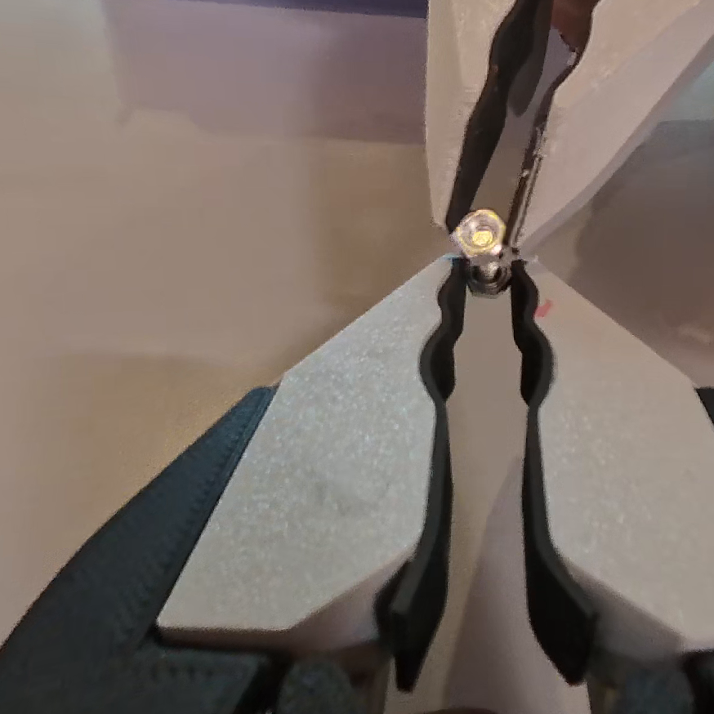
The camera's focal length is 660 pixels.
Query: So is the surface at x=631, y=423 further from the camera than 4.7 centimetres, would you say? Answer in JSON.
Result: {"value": true}
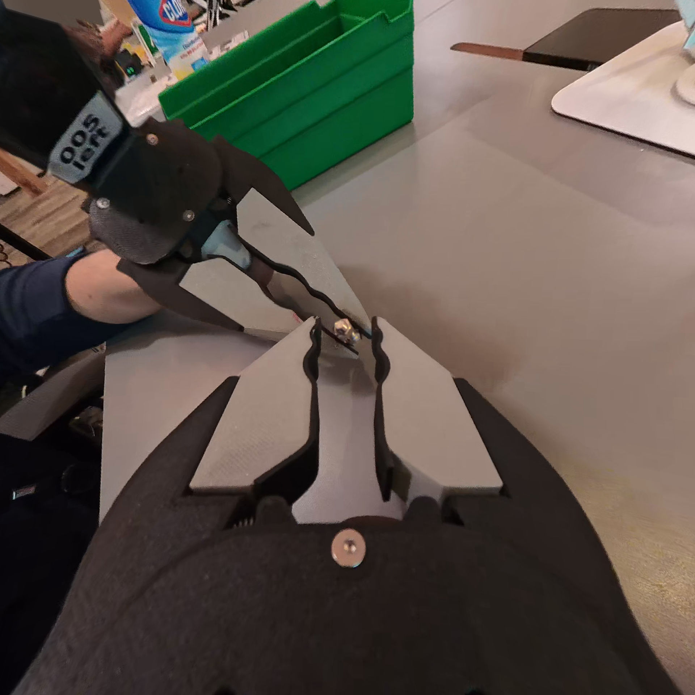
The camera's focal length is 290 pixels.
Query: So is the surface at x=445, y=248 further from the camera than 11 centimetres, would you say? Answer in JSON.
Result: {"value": true}
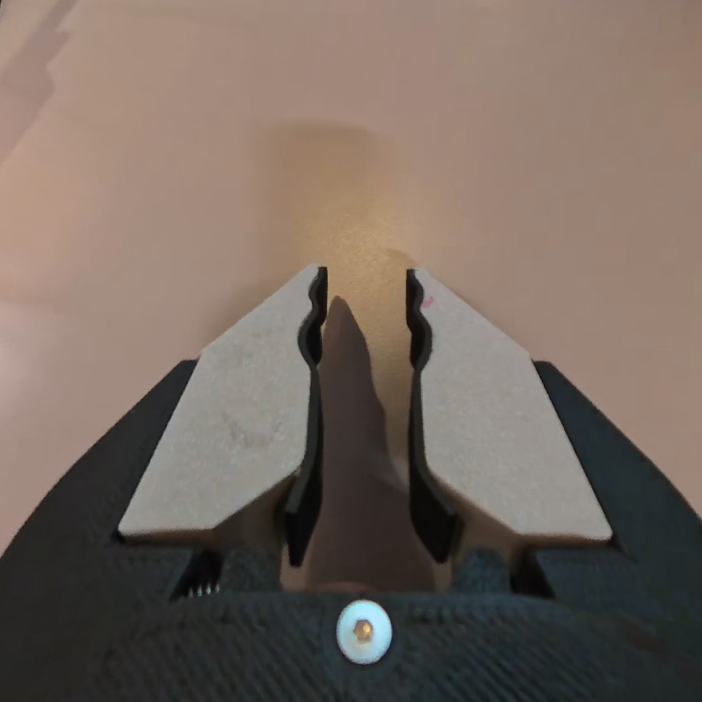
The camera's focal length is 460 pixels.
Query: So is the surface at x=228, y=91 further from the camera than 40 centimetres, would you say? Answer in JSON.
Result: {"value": false}
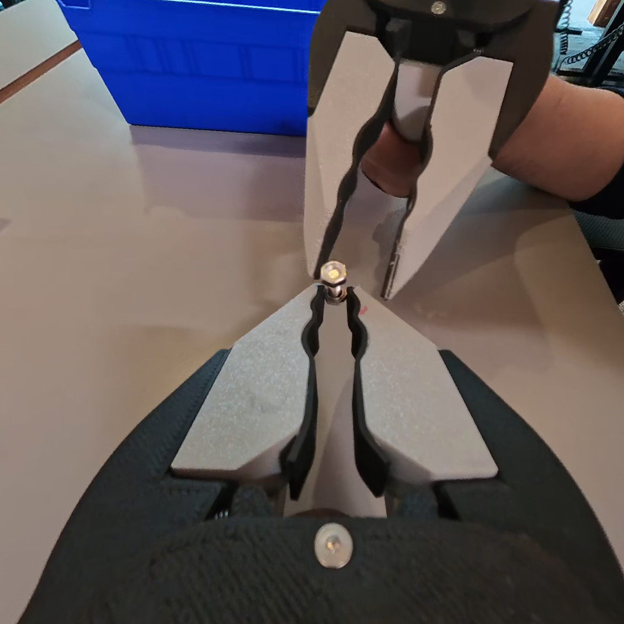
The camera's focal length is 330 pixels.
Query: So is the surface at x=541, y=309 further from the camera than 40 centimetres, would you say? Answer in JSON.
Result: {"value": false}
